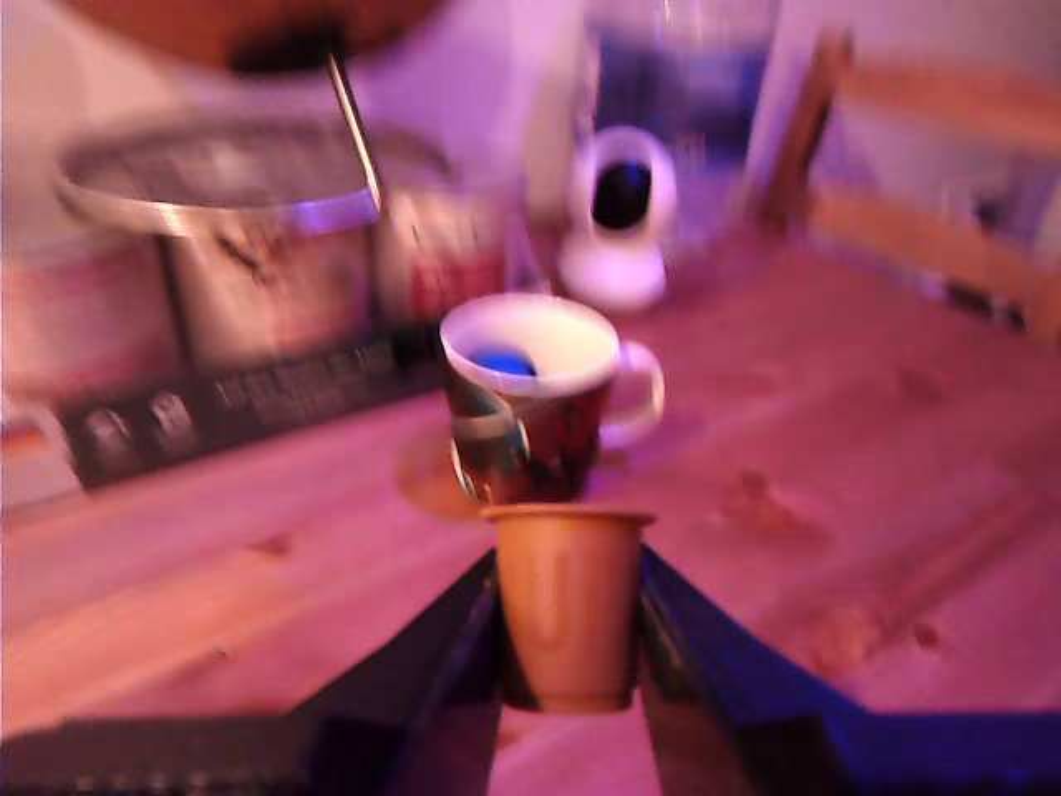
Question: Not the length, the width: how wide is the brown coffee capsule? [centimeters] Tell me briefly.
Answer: It measures about 1.9 cm.

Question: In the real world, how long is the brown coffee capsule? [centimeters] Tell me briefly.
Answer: Approximately 2.8 cm.

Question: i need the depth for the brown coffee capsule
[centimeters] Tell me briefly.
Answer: Looks like 10.5 cm.

